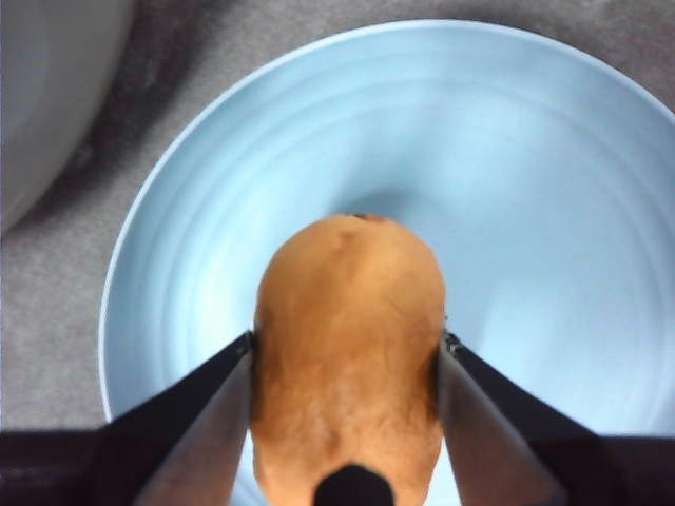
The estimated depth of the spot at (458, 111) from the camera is 15.1 cm.
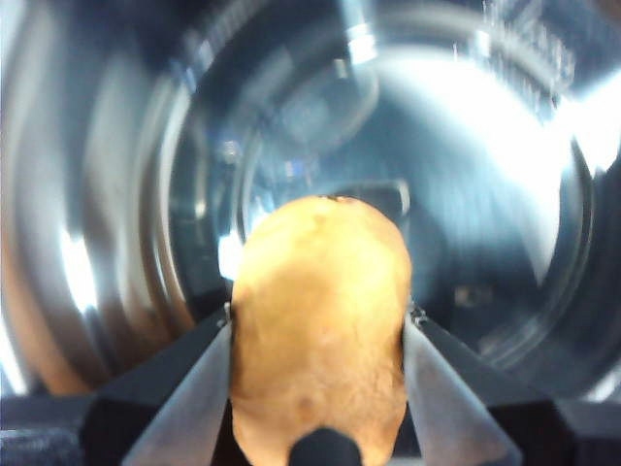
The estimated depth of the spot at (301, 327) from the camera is 10.9 cm.
